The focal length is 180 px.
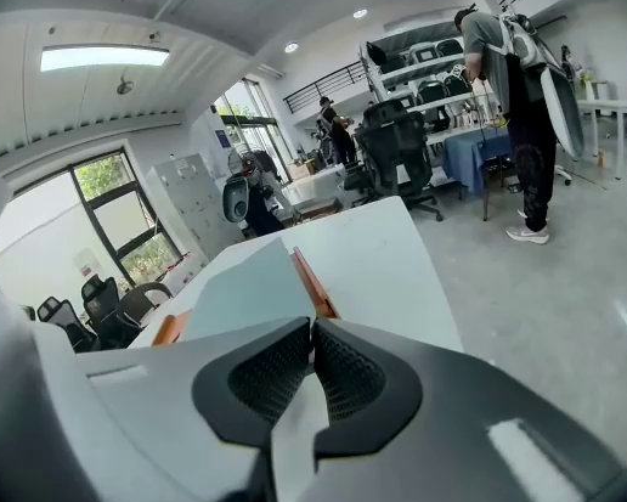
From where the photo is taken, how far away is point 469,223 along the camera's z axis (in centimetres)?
126.8

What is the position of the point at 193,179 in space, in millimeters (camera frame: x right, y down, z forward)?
(-1917, -1098, 2482)

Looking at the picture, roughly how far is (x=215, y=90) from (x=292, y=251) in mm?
3479

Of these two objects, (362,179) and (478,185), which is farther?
(362,179)

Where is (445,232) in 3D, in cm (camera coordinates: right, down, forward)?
(109.8, -12.9, 133.2)

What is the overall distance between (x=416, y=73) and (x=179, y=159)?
341.8 cm

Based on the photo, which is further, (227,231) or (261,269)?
(227,231)

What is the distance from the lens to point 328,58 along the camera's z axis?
183.01 inches

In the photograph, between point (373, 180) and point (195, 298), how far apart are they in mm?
1735

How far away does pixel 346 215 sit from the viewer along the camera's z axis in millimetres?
499

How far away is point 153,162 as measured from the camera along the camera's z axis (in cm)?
221.0

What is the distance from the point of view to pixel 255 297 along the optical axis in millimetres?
191

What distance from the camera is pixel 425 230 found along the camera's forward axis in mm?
1486

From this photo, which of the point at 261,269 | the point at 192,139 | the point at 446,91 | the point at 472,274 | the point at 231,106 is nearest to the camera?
the point at 261,269

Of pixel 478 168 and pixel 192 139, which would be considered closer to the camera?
pixel 478 168

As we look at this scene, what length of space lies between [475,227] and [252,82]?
7.719 metres

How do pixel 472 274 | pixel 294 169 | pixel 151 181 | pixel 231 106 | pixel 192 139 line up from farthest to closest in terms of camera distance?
pixel 294 169, pixel 231 106, pixel 192 139, pixel 151 181, pixel 472 274

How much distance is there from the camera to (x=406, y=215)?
0.363m

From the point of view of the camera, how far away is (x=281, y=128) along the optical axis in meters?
5.773

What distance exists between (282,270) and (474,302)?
109.9cm

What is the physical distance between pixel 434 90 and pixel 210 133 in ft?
13.743

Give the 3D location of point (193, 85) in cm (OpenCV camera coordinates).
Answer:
(-197.0, -260.1, 194.6)

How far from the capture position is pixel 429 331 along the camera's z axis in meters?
0.161
